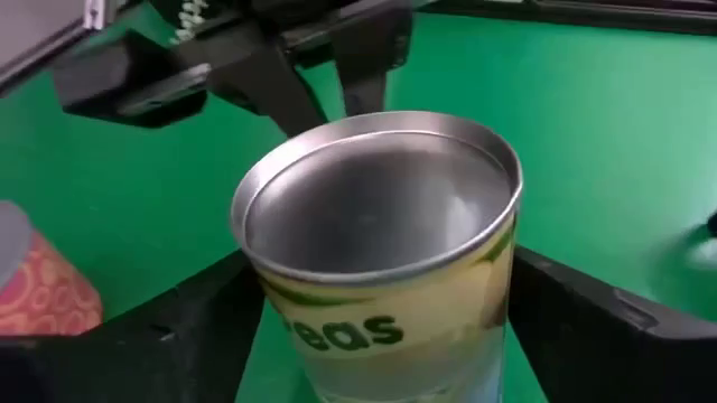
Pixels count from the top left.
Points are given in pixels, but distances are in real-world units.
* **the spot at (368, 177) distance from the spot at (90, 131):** 25.7 centimeters.
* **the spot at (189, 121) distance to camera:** 27.2 centimeters.
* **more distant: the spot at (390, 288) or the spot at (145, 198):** The spot at (145, 198).
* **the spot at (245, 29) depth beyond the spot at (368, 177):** 2.5 centimeters.
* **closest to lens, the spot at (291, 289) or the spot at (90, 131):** The spot at (291, 289).
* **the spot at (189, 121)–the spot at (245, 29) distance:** 17.3 centimeters.
